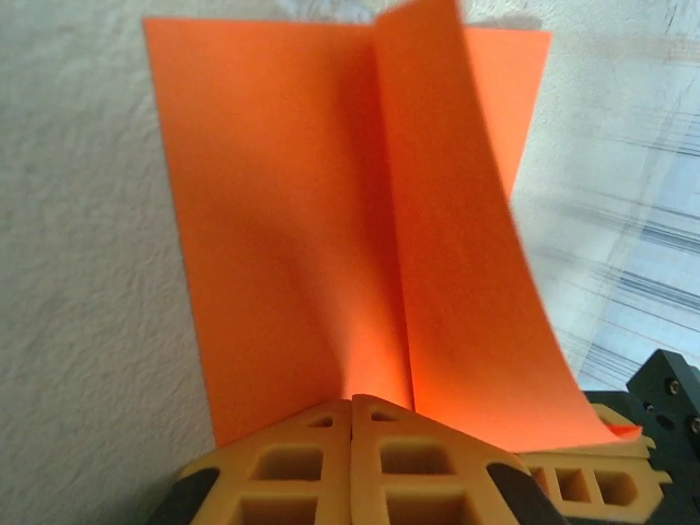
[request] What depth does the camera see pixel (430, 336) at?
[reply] roughly 88 mm
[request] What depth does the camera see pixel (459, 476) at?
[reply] roughly 61 mm
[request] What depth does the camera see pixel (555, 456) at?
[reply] roughly 134 mm
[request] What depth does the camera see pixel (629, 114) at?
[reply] roughly 216 mm
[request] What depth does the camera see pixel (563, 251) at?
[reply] roughly 216 mm
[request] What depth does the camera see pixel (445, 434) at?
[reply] roughly 72 mm
